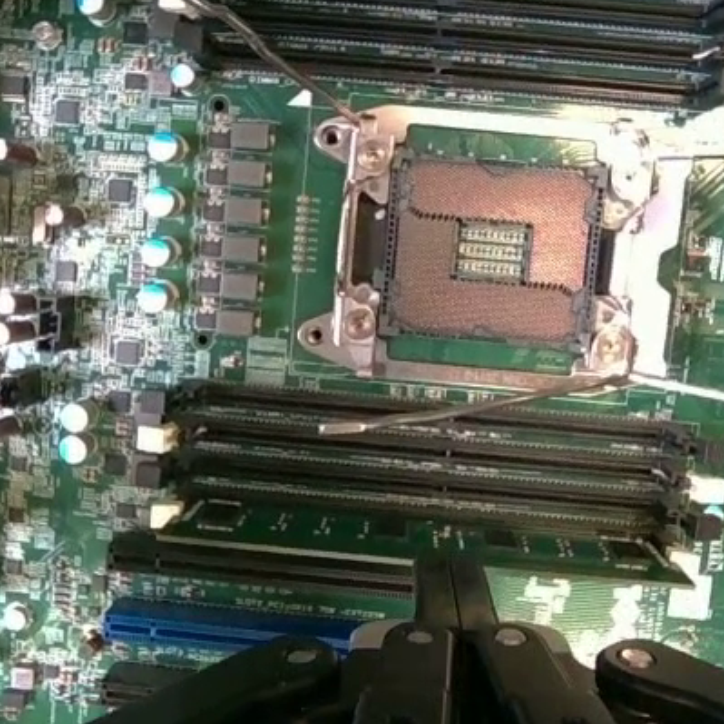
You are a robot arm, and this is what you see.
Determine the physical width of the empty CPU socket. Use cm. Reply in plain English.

Around 5.8 cm, I'd say.

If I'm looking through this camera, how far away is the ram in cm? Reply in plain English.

Close to 19.0 cm.

